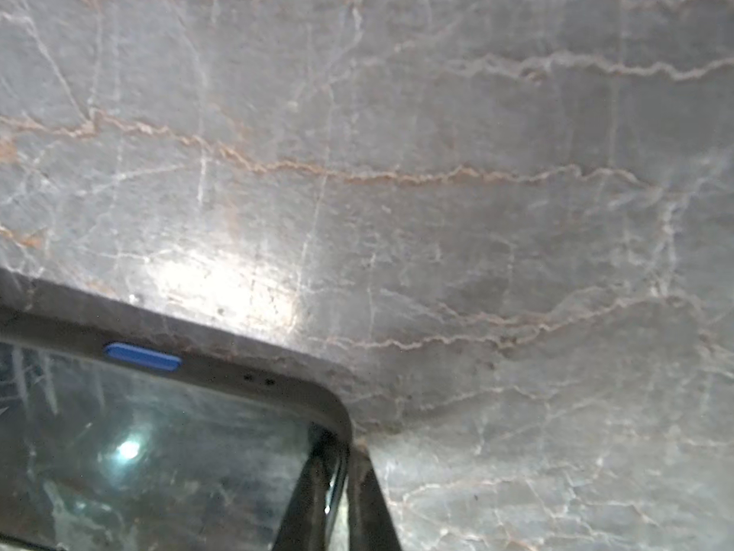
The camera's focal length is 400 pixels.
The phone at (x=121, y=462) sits four inches from the camera.
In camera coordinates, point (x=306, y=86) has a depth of three inches.
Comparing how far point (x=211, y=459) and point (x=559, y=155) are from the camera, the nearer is point (x=559, y=155).
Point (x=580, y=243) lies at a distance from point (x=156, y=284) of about four inches.
